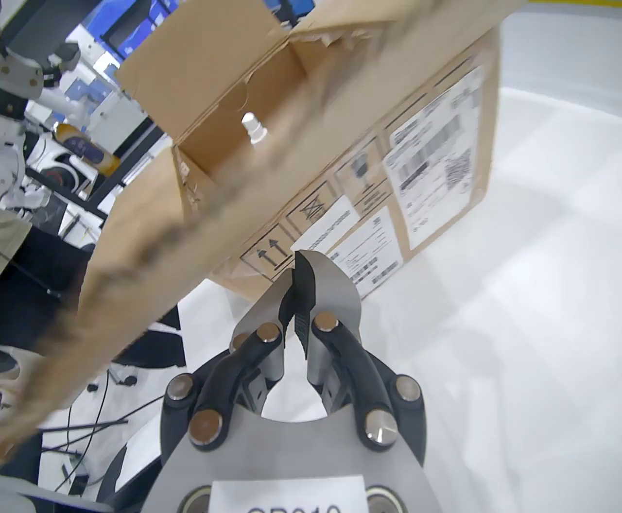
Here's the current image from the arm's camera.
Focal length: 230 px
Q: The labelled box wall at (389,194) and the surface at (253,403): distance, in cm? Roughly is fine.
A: Just about 15 cm.
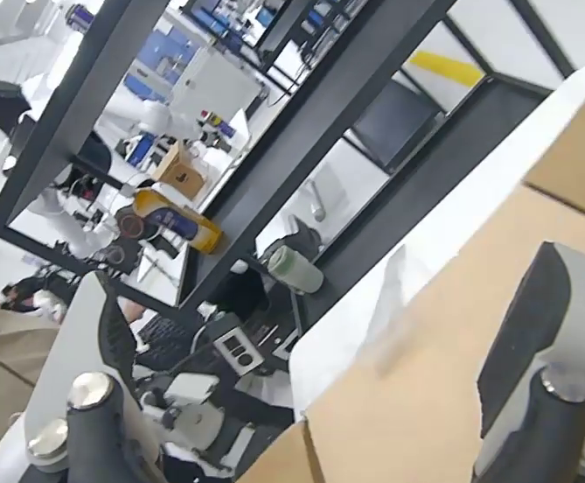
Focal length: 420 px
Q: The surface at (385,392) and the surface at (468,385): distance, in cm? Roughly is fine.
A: Just about 6 cm.
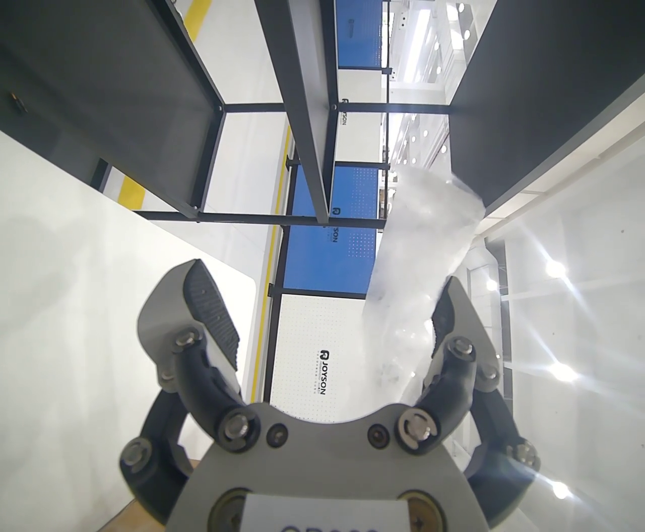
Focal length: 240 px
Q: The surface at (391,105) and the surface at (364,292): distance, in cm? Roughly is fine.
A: Just about 192 cm.
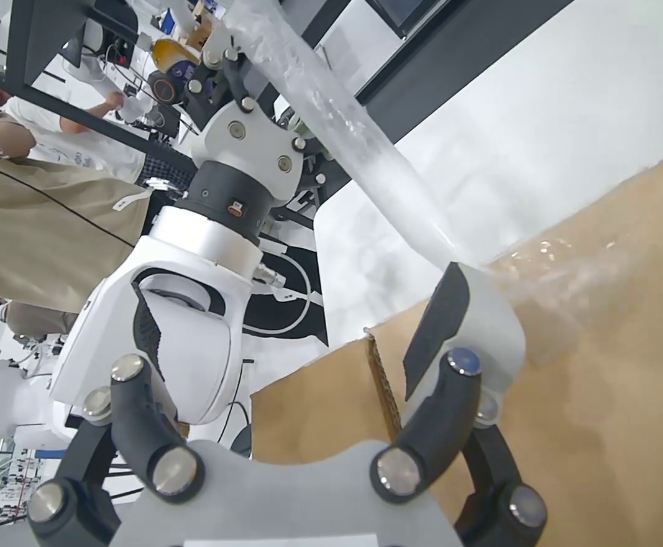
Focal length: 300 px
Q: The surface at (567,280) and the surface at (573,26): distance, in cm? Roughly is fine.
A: Just about 33 cm.
